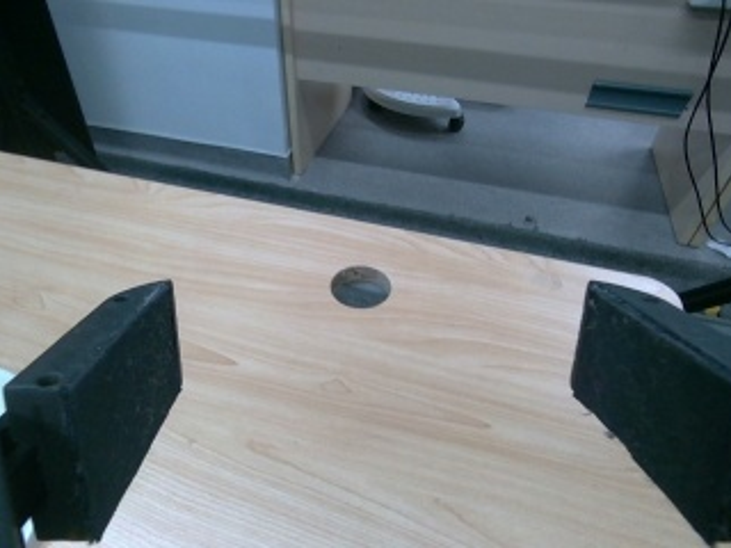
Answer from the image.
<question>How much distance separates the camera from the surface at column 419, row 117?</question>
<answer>approx. 190cm</answer>
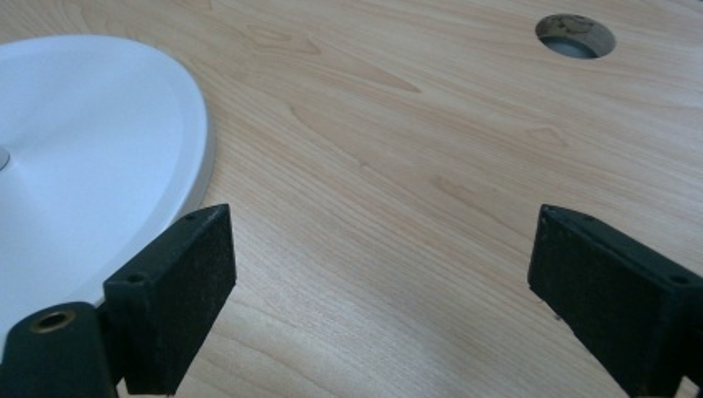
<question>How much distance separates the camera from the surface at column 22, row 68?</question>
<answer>approx. 21cm</answer>
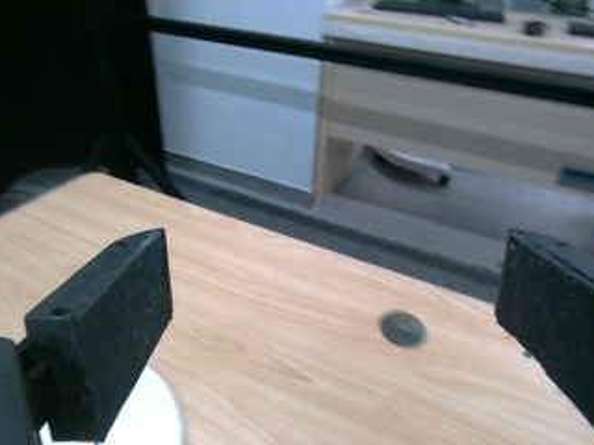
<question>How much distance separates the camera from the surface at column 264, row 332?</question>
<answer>approx. 42cm</answer>
